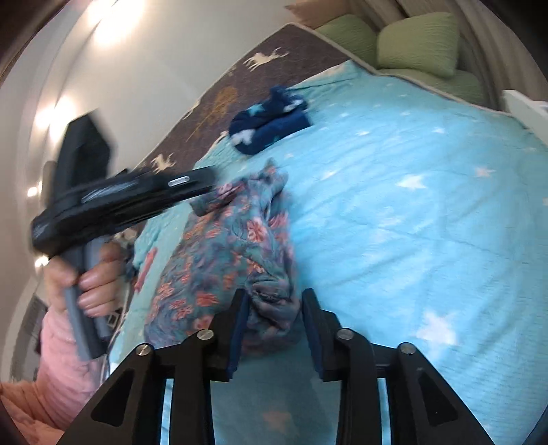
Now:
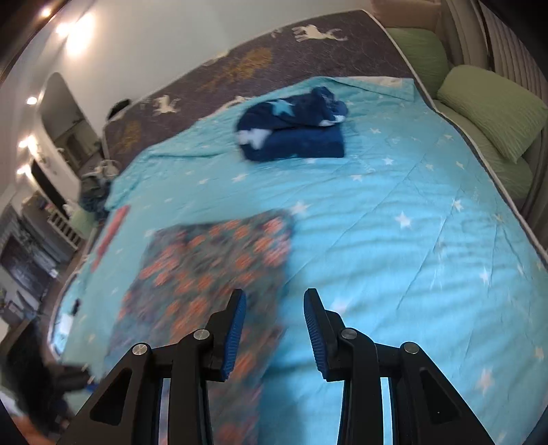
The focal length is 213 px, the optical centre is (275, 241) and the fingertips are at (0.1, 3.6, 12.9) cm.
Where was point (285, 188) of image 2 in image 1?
[277, 153]
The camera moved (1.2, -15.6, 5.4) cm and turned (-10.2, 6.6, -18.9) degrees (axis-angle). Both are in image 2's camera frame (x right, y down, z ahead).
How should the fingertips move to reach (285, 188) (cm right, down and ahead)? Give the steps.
Same point in image 1: (277, 153)
Lens distortion: too large to triangulate
Estimated depth: about 30.2 cm
Right of the camera: about 1.4 cm
Down from the camera: about -7.7 cm
From the fingertips = (right, down, depth) - fingertips = (1.4, -7.7, 30.2) - (0.1, 3.6, 12.9) = (1.3, -11.3, 17.3) cm
Is that point where the fingertips would close? no
